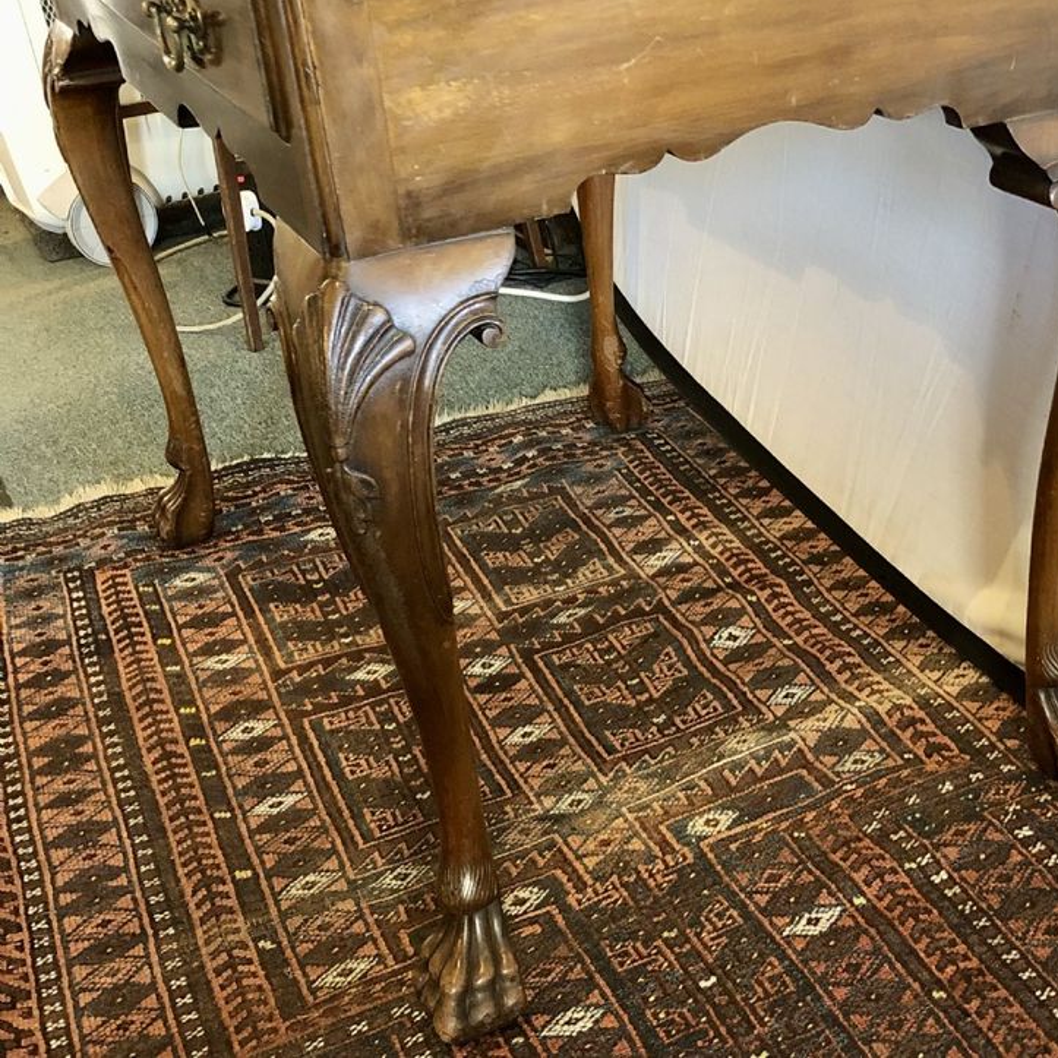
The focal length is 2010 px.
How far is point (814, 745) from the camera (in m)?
1.658
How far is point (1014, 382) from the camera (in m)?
1.657
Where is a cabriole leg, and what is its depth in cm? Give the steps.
Pixel: (400, 542)
Edge pixels: (365, 261), (476, 1033)
Span in pixels = √((476 − 365)² + (1033 − 261)²) = 780 px
True span ≈ 48.8 cm
Distance = focal length × true span ÷ span in pixels = 2010 × 48.8 ÷ 780 = 125.8 cm
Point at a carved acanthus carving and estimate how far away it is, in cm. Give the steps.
Pixel: (349, 376)
Edge pixels: (343, 283), (357, 529)
Span in pixels = √((357 − 343)² + (529 − 283)²) = 246 px
True span ≈ 14.9 cm
Distance = focal length × true span ÷ span in pixels = 2010 × 14.9 ÷ 246 = 121.7 cm
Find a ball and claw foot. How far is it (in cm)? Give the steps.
Pixel: (470, 975)
Edge pixels: (466, 1039), (473, 912)
Span in pixels = √((473 − 466)² + (1039 − 912)²) = 127 px
True span ≈ 9.0 cm
Distance = focal length × true span ÷ span in pixels = 2010 × 9.0 ÷ 127 = 142.4 cm
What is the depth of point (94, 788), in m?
1.667
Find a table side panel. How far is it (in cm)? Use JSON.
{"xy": [703, 31], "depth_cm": 124.1}
